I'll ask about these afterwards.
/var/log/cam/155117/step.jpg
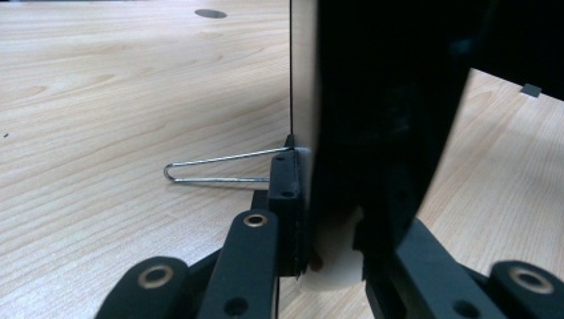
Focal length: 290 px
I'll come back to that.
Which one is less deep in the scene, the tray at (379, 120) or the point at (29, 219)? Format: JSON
{"value": "tray at (379, 120)"}
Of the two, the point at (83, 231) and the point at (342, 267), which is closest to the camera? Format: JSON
{"value": "point at (342, 267)"}
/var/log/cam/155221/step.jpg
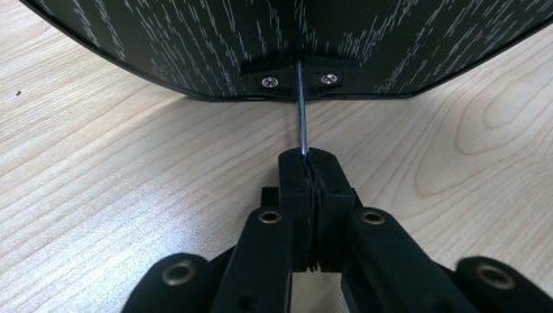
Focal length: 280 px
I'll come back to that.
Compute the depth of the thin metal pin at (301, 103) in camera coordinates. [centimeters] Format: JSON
{"value_cm": 9.6}
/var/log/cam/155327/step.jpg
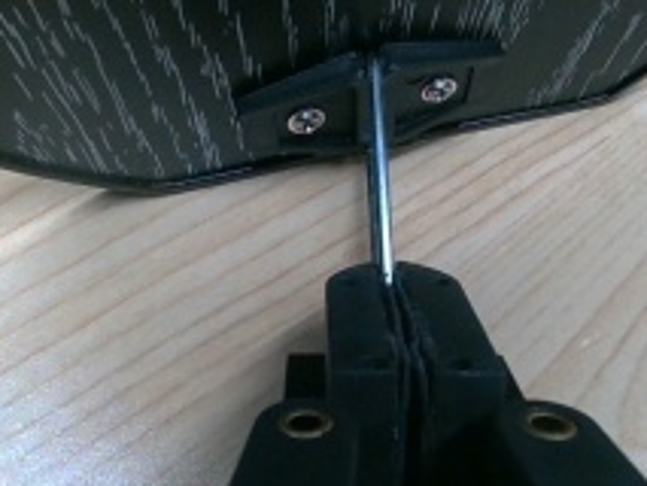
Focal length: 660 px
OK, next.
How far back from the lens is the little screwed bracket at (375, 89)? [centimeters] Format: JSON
{"value_cm": 9.2}
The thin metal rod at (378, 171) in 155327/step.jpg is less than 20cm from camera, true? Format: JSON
{"value": true}
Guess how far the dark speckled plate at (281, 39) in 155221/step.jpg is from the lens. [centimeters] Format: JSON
{"value_cm": 9.4}
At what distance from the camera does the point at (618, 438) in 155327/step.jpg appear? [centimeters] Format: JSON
{"value_cm": 10.1}
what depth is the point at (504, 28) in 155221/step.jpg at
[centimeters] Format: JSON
{"value_cm": 8.8}
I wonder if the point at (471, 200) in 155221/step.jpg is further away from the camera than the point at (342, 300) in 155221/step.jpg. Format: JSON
{"value": true}
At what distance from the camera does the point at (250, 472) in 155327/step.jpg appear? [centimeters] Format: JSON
{"value_cm": 6.2}
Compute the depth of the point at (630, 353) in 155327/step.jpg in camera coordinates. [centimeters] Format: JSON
{"value_cm": 11.0}
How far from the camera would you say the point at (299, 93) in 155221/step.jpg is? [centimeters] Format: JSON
{"value_cm": 9.3}
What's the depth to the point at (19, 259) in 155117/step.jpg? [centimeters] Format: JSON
{"value_cm": 12.0}
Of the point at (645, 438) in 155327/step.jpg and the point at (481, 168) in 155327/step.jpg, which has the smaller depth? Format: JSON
{"value": "point at (645, 438) in 155327/step.jpg"}
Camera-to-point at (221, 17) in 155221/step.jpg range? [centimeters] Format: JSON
{"value_cm": 8.4}
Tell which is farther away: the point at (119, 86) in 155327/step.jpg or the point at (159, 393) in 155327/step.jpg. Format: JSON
{"value": "point at (159, 393) in 155327/step.jpg"}
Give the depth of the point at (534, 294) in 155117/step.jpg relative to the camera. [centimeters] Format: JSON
{"value_cm": 5.2}
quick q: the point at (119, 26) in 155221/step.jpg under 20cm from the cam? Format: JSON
{"value": true}
